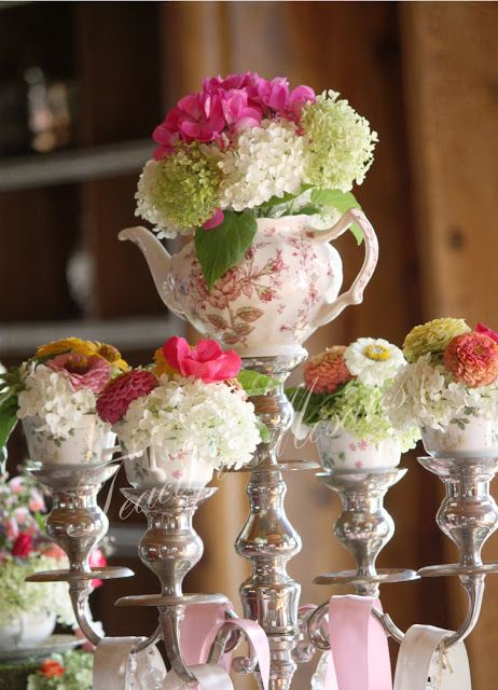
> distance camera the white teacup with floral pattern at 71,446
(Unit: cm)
The white teacup with floral pattern at 71,446 is at a depth of 174.5 cm.
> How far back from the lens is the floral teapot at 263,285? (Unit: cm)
Measured from the camera, the floral teapot at 263,285 is 172.2 cm away.
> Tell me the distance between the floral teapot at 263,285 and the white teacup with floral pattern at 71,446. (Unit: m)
In the real scene, the floral teapot at 263,285 and the white teacup with floral pattern at 71,446 are separated by 0.233 m, point to point.
